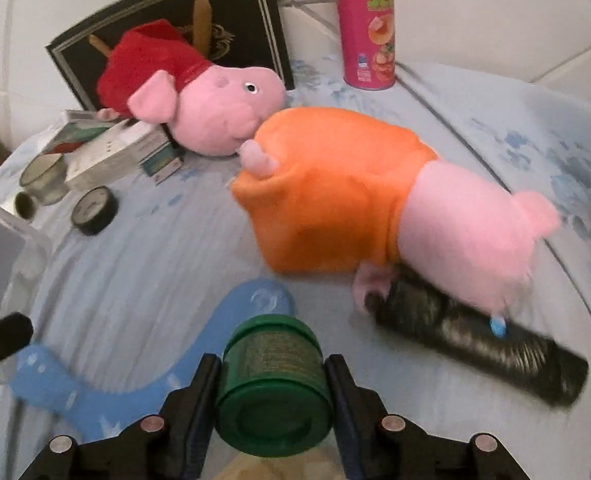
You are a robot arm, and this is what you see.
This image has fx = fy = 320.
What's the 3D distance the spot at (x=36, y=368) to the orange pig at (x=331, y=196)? 27 cm
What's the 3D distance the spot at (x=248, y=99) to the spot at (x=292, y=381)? 25 cm
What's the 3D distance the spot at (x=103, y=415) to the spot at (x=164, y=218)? 18 cm
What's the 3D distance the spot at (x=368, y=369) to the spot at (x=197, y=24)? 36 cm
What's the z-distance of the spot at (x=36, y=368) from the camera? 19 cm
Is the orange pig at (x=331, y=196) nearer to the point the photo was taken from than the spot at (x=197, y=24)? Yes
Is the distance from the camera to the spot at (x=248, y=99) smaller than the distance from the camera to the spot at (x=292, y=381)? No
